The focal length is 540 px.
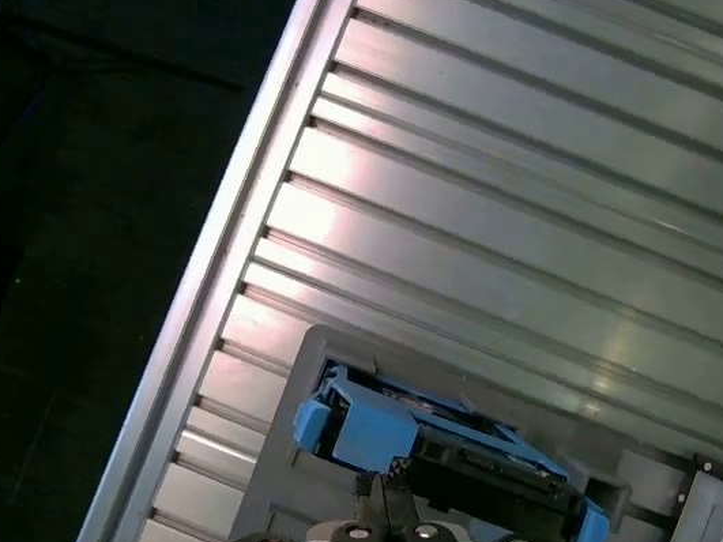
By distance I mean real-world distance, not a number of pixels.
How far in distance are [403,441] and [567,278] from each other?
210 mm

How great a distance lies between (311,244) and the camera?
0.356m

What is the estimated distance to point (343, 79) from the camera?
14.27 inches

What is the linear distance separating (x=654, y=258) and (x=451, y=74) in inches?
7.11

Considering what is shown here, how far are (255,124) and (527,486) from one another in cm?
27.2

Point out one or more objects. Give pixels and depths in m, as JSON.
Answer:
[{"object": "floor", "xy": [36, 224], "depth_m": 1.148}]

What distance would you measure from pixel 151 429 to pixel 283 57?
262 millimetres

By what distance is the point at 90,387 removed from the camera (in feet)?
3.706

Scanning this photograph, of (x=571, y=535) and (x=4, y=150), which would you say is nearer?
(x=571, y=535)

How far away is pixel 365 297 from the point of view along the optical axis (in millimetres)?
354

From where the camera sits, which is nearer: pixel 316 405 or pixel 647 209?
pixel 316 405

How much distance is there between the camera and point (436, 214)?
0.357 meters

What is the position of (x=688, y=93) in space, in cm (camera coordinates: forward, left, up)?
(36.2, -21.6, 11.8)

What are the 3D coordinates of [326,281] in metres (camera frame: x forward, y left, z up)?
(0.354, 0.023, -0.007)

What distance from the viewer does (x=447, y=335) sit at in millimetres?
353

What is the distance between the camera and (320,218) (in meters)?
0.357

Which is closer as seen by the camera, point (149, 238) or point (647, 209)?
point (647, 209)

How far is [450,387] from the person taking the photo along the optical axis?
346 millimetres
